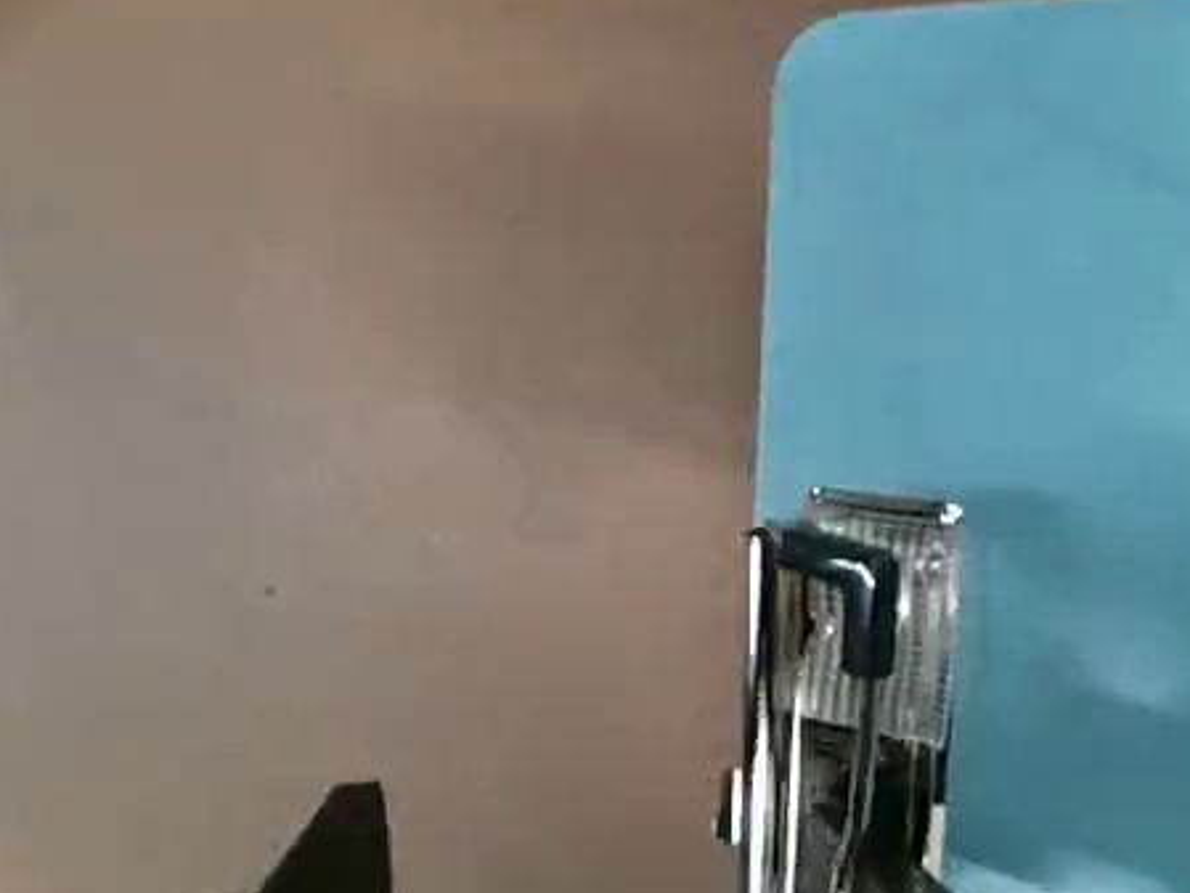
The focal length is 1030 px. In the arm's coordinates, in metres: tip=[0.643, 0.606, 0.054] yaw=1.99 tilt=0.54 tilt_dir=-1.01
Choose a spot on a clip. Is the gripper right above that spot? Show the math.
Clip: at (878, 600)
Spot straight below the gripper: (746, 699)
Error right in the picture ≈ 0.039 m
Error up in the picture ≈ 0.038 m
Picture right, in the arm's axes = (cos(yaw), sin(yaw)) = (cos(1.99), sin(1.99)) = (-0.407, 0.913)
Picture up, in the arm's axes = (-sin(yaw), cos(yaw)) = (-0.913, -0.407)
Move = error right · picture right + error up · picture up = 0.039 · (-0.407, 0.913) + 0.038 · (-0.913, -0.407) = (-0.051, 0.020) m
Target = tip + move = (0.643, 0.606) + (-0.051, 0.020) = (0.592, 0.626) m
Length of the move = √((-0.051)² + 0.020²) = 0.055 m
Lined up (within 0.02 m)? 0.055 ≥ 0.02, so no
